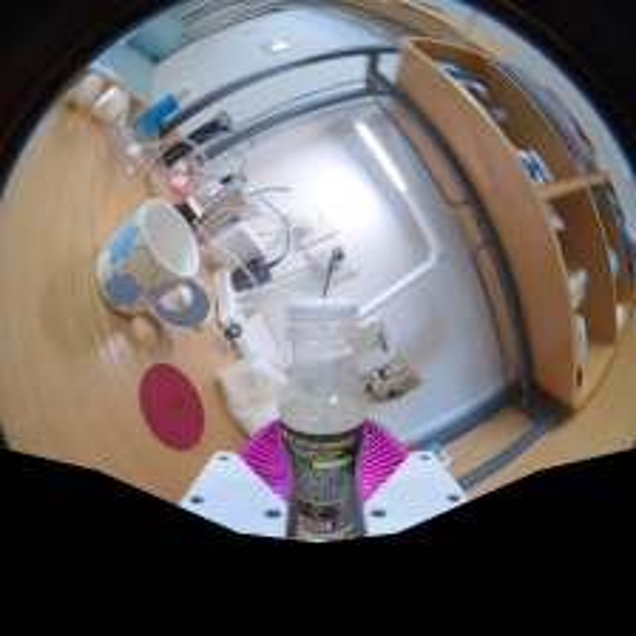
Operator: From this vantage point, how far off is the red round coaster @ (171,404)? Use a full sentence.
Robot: The scene depth at the red round coaster @ (171,404) is 20.1 cm.
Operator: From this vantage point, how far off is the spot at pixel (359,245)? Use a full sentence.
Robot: The scene depth at the spot at pixel (359,245) is 50.2 cm.
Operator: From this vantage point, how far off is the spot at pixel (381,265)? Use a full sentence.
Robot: The scene depth at the spot at pixel (381,265) is 50.3 cm.
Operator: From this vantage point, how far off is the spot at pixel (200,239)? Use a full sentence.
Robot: The scene depth at the spot at pixel (200,239) is 38.4 cm.
